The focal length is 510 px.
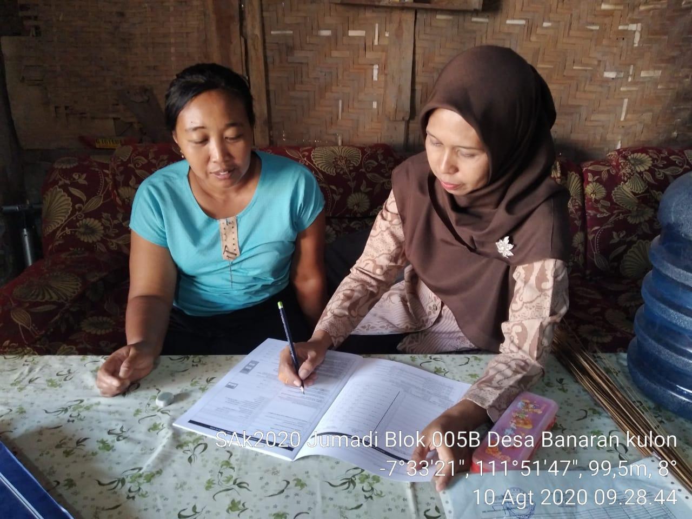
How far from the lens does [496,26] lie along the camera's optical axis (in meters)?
2.08

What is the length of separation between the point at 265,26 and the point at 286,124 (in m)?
0.39

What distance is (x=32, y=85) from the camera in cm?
209

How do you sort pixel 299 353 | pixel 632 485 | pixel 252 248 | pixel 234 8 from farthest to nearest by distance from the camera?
pixel 234 8 > pixel 252 248 > pixel 299 353 > pixel 632 485

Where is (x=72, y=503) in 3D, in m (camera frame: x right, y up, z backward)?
(-0.36, -0.32, -0.67)

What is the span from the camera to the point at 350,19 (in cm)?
204

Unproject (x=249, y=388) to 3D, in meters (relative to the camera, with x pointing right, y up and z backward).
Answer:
(-0.17, -0.23, -0.89)

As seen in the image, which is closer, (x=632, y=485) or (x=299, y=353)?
(x=632, y=485)

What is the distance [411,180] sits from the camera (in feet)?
3.86

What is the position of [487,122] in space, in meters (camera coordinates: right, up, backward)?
(0.26, 0.25, -0.94)

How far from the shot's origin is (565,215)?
1.01 m

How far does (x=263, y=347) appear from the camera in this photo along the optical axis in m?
1.01

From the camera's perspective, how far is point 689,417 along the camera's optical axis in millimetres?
827

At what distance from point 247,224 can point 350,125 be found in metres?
1.06

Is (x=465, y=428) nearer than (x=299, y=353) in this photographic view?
Yes

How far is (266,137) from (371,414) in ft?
5.39

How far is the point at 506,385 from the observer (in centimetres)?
86

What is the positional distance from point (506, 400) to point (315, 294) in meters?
0.72

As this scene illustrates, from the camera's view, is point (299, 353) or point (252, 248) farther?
point (252, 248)

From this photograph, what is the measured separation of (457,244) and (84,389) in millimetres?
805

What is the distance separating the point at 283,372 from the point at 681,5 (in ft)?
7.57

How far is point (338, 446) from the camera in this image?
2.45 feet

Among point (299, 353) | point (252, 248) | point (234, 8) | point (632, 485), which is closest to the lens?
point (632, 485)
